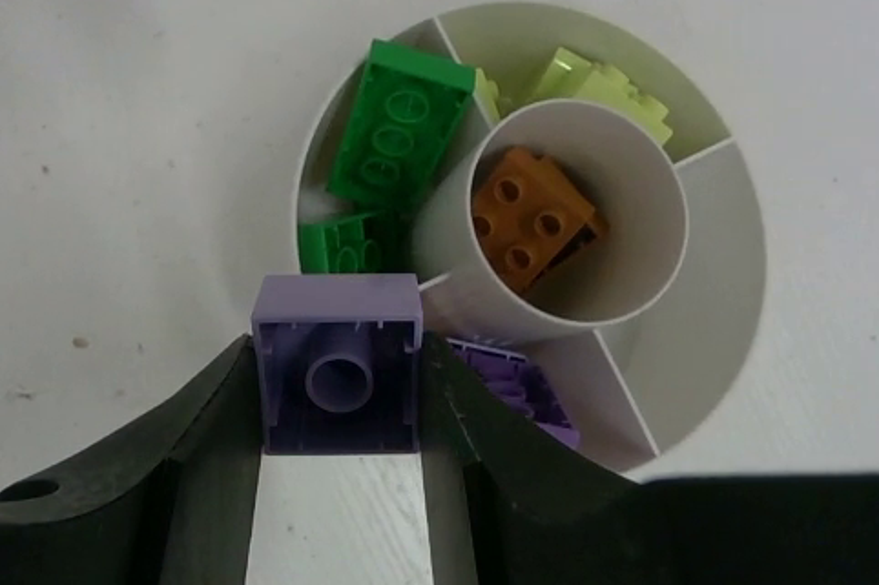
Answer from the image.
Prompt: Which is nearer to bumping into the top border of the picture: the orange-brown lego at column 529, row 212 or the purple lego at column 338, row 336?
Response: The orange-brown lego.

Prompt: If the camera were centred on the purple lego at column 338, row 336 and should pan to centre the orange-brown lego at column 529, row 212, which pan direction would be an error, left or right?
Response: Left.

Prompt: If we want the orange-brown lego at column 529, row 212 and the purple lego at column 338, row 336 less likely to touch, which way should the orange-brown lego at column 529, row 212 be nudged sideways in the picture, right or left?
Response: Right.

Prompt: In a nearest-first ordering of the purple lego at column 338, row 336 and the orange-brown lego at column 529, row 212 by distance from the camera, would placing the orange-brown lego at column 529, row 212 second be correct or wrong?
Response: Correct.

